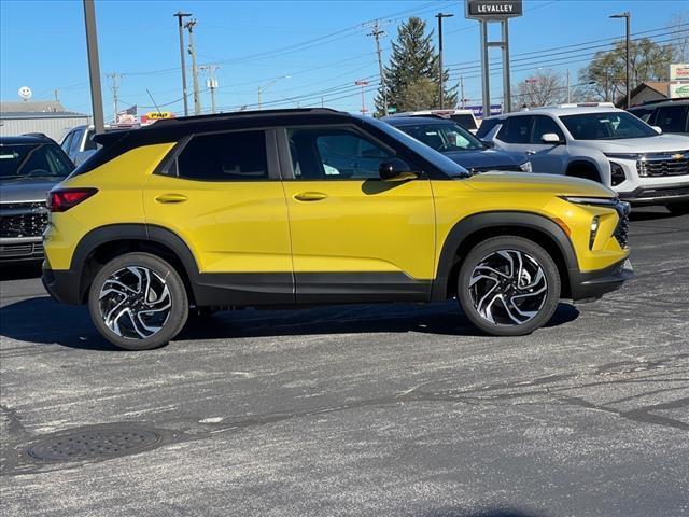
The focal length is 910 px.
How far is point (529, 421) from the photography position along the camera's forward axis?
16.4 feet

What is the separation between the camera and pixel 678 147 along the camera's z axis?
14016mm

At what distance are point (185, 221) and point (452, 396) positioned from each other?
2.70m

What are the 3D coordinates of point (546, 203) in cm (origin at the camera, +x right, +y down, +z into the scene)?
(151, -42, 682)

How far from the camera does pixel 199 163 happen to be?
7.23 meters

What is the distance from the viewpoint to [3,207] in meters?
11.7

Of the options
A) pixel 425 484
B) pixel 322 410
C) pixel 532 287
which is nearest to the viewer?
pixel 425 484

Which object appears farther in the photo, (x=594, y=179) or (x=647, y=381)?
(x=594, y=179)

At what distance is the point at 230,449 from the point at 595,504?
1.96 metres

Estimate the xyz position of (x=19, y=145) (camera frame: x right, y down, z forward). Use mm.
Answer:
(-4879, -1691, 13672)

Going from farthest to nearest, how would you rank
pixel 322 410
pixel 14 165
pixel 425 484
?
pixel 14 165 → pixel 322 410 → pixel 425 484

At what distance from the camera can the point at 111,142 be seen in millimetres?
7461

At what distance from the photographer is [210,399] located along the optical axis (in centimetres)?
587

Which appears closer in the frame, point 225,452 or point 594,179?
point 225,452

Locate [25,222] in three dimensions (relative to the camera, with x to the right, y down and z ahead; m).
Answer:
(-4.12, -0.47, 11.73)

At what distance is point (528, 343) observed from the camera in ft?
22.2

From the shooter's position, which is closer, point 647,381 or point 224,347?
point 647,381

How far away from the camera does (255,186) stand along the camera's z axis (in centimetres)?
707

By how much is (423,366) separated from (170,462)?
2134 mm

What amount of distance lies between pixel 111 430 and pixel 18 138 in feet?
32.0

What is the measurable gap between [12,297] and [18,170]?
10.7 feet

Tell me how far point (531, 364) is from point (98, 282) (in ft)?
11.3

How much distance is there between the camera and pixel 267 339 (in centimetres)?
754
